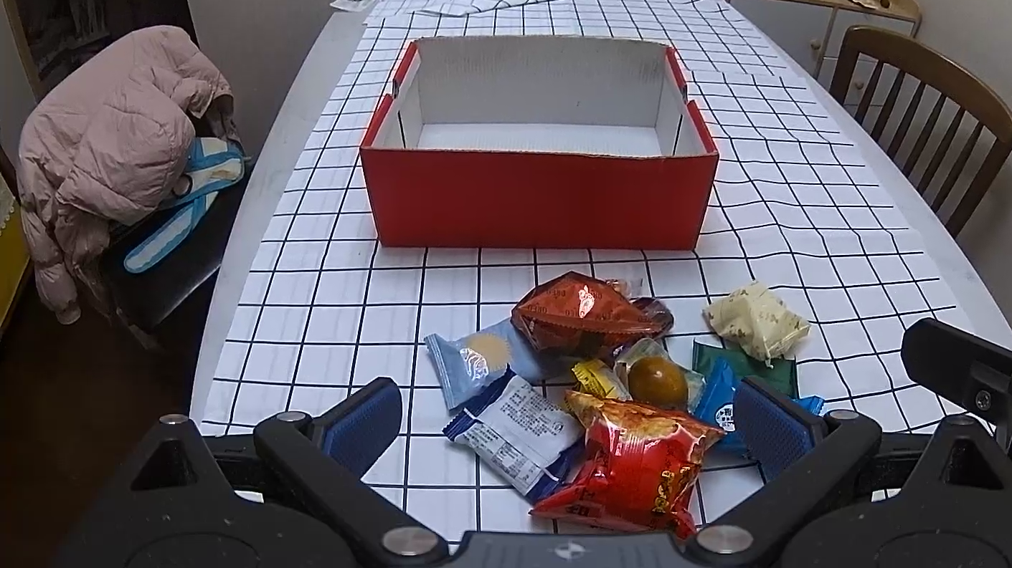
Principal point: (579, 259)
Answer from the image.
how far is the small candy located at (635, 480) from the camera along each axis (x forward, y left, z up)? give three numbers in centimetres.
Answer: 27.3, -3.7, -12.3
